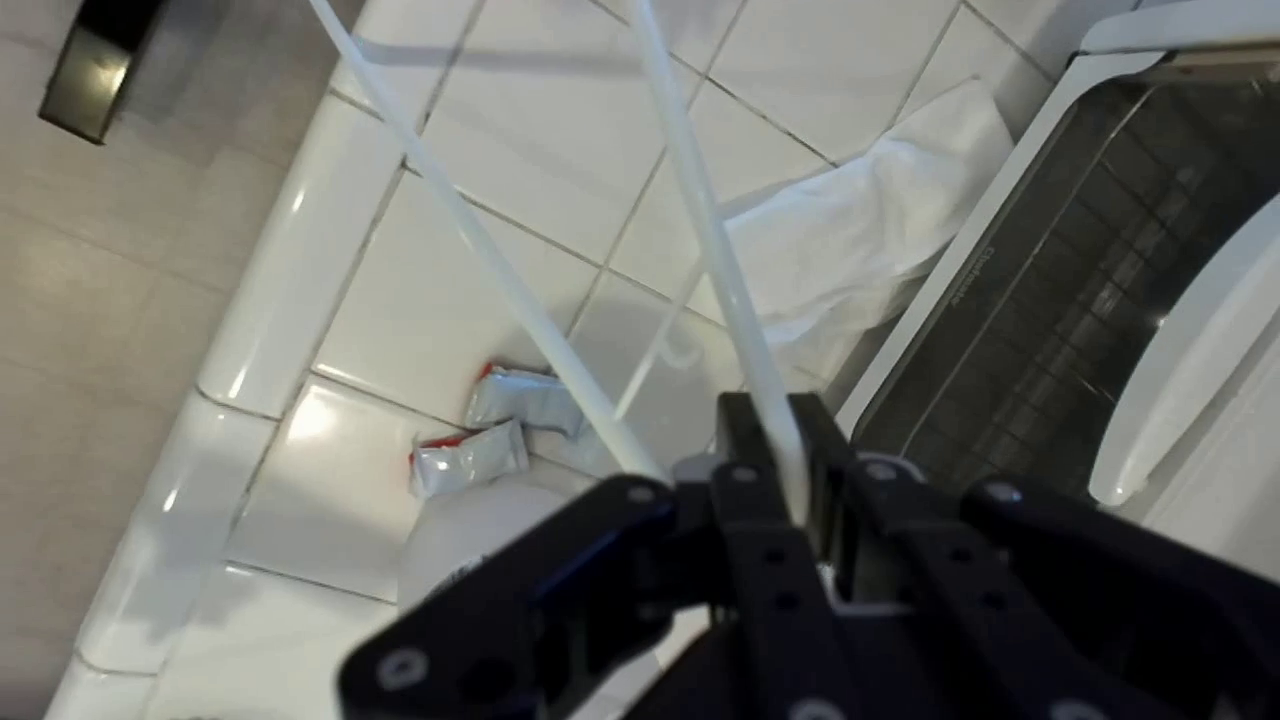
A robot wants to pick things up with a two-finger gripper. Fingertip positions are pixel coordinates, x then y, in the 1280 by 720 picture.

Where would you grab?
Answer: [[434, 230], [488, 194]]

